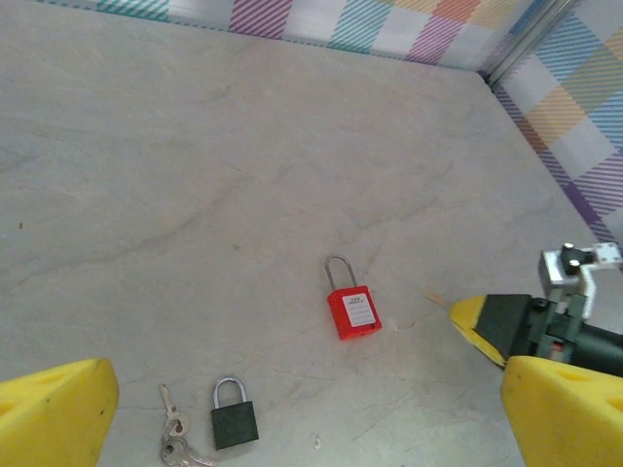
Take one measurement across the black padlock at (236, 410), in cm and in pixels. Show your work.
True span ≈ 3.1 cm
Endpoints: (211, 415), (252, 407)
Span in pixels = √((252 - 211)² + (415 - 407)²) = 42 px
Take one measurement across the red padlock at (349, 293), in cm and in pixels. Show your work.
True span ≈ 4.1 cm
Endpoints: (328, 301), (367, 288)
Span in pixels = √((367 - 328)² + (301 - 288)²) = 41 px
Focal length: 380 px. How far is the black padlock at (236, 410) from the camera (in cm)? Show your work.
Depth = focal length × true span / span in pixels = 380 × 3.1 / 42 = 28.0 cm
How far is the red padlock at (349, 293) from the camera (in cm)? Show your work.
Depth = focal length × true span / span in pixels = 380 × 4.1 / 41 = 38.0 cm
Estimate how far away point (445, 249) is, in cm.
48.5
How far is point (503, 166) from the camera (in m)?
0.645
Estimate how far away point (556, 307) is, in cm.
31.8
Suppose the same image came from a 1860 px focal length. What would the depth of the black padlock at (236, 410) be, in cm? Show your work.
Depth = focal length × true span / span in pixels = 1860 × 3.1 / 42 = 137.3 cm
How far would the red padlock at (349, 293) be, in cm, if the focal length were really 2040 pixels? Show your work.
Depth = focal length × true span / span in pixels = 2040 × 4.1 / 41 = 204.0 cm
